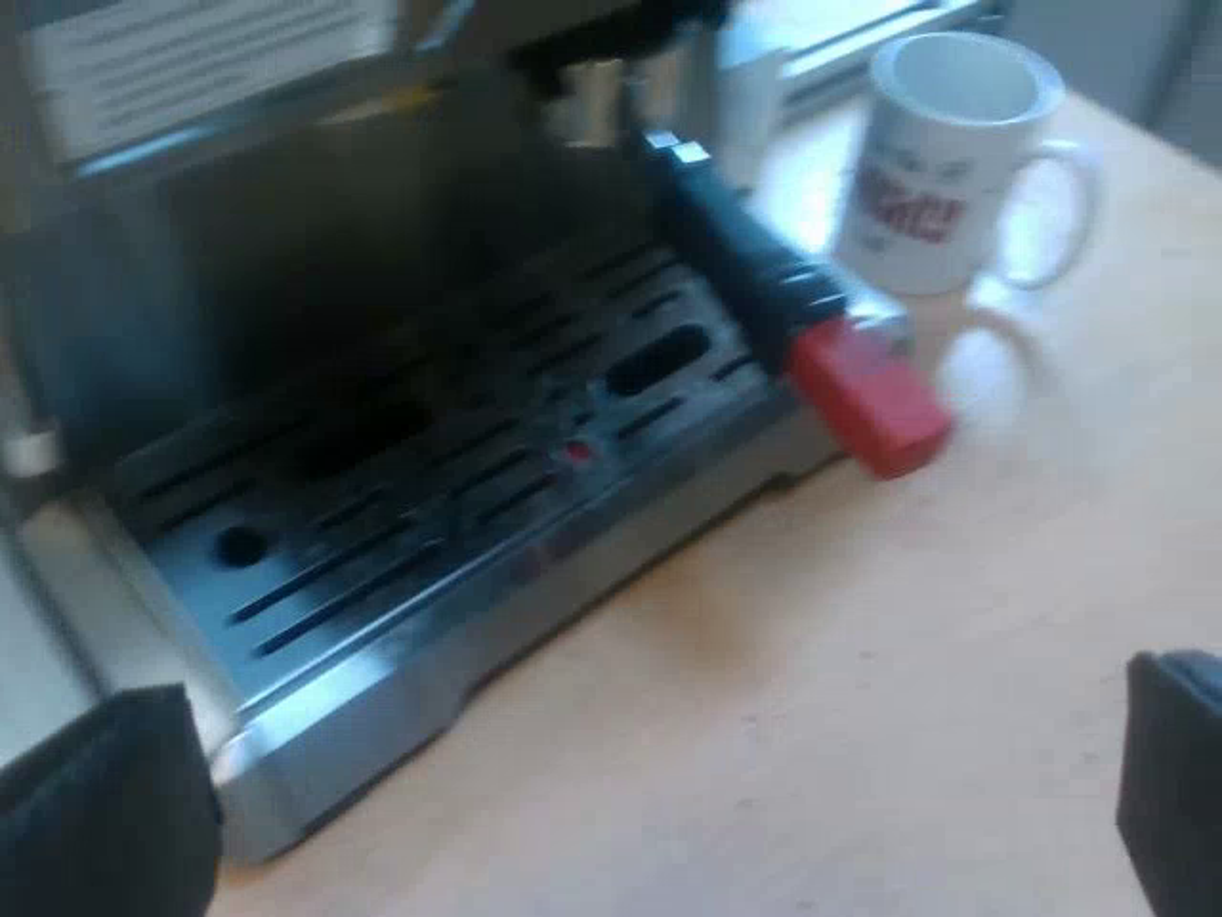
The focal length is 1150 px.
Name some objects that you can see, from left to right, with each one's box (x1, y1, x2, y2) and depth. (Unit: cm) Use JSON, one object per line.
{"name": "silver espresso machine", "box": [0, 0, 838, 862], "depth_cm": 43.9}
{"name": "black portafilter with red handle", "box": [642, 134, 953, 478], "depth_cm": 32.1}
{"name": "white mug", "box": [834, 32, 1100, 294], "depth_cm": 50.3}

